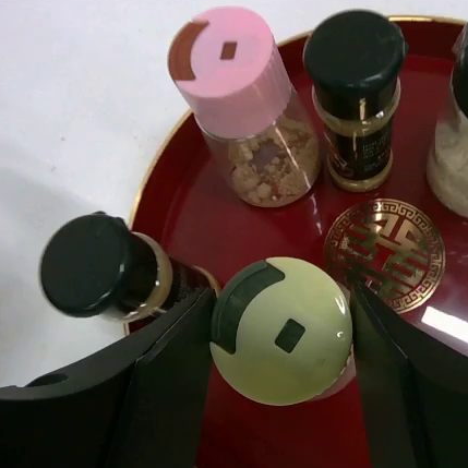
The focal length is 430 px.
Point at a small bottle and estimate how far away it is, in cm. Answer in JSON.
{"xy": [224, 61], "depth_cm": 17.6}
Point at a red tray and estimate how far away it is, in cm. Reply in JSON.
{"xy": [303, 450], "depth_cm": 22.6}
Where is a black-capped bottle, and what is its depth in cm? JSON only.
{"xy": [110, 270], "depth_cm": 16.1}
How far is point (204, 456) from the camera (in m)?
0.221
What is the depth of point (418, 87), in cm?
27.9
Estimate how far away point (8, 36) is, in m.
0.361
